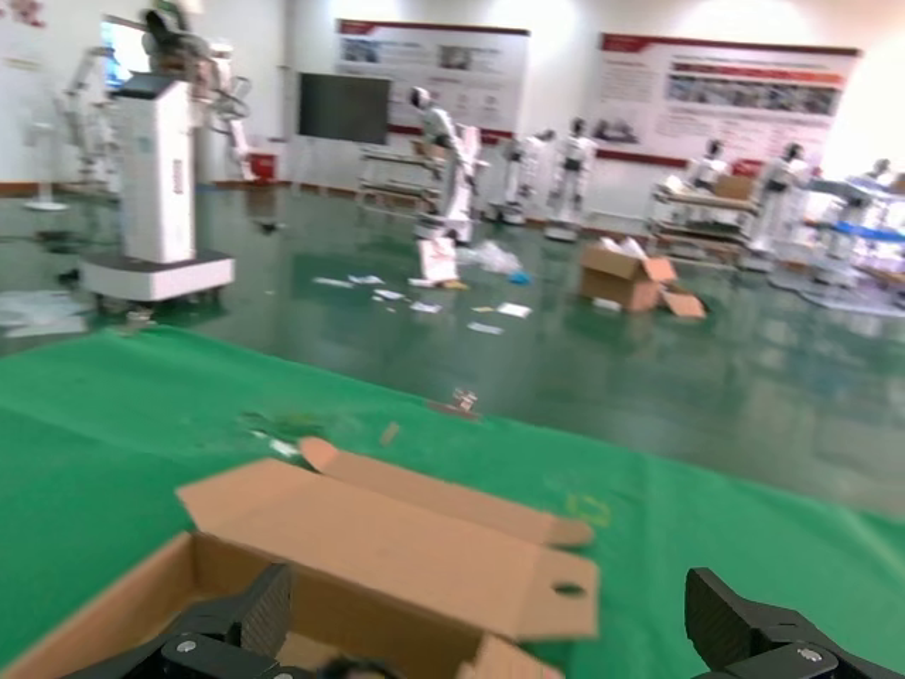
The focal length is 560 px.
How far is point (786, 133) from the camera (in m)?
5.39
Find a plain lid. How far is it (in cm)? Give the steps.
Position in the image: (470, 573)
Opposite edges: (194, 485), (596, 615)
Size in pixels = √((596 - 194)² + (615 - 485)²) = 422 px
Actual size ≈ 32.4 cm
Distance = focal length × actual size / size in pixels = 560 × 32.4 / 422 = 43.0 cm
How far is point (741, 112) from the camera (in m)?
5.46
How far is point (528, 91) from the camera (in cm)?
607.8
